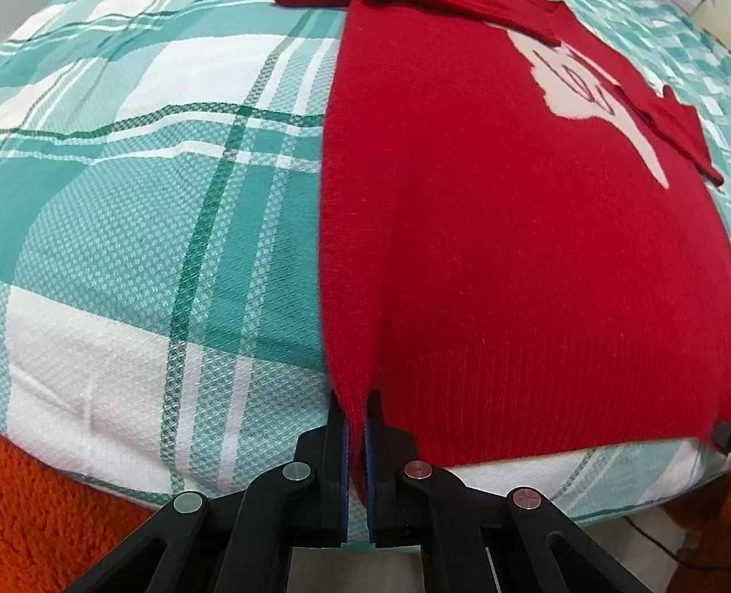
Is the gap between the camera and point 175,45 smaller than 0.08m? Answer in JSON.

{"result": false}

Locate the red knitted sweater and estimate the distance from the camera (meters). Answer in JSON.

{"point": [514, 255], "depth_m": 0.117}

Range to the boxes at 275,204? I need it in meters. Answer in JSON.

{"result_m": null}

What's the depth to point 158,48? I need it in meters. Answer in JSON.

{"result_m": 0.145}

